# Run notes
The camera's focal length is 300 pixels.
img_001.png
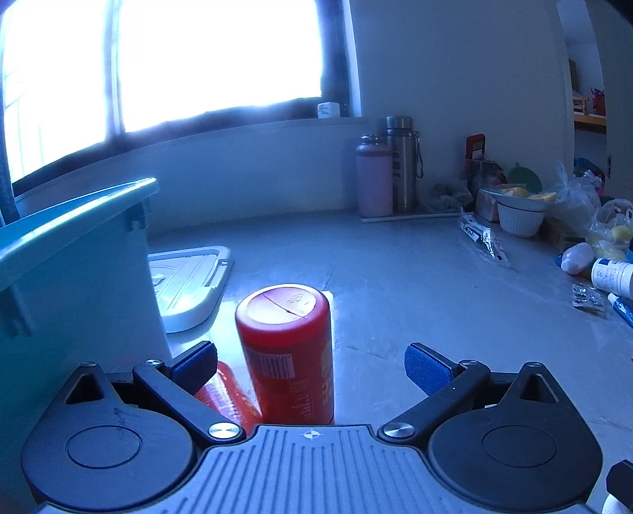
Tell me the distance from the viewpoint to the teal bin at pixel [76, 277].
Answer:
0.094 m
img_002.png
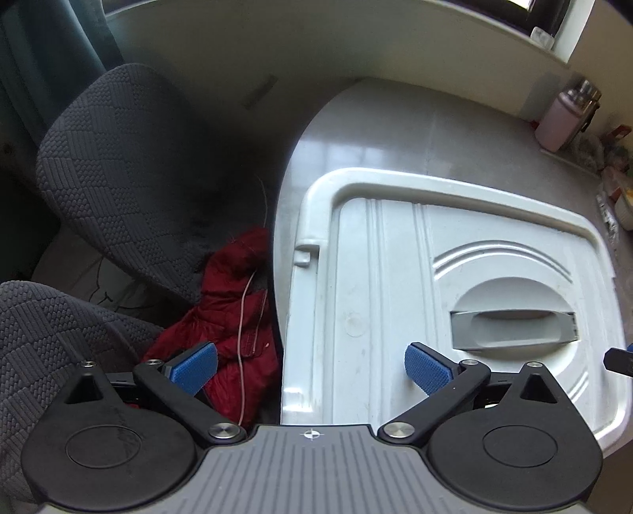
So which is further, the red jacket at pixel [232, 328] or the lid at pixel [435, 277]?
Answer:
the red jacket
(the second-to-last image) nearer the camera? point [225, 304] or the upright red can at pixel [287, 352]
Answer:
the upright red can at pixel [287, 352]
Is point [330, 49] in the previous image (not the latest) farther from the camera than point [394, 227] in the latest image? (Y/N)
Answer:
Y
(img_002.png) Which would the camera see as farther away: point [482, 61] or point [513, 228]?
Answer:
point [482, 61]
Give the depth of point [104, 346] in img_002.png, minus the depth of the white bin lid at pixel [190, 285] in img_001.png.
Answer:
0.063 m
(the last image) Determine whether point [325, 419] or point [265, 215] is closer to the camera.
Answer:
point [325, 419]
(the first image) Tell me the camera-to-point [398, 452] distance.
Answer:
0.052 m
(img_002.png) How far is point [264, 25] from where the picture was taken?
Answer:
0.512 m
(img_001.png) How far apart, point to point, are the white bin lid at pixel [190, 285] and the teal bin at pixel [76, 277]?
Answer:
0.299 m
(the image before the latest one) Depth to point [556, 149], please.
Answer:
0.721 m
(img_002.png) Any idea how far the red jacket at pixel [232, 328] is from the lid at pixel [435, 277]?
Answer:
0.505 m
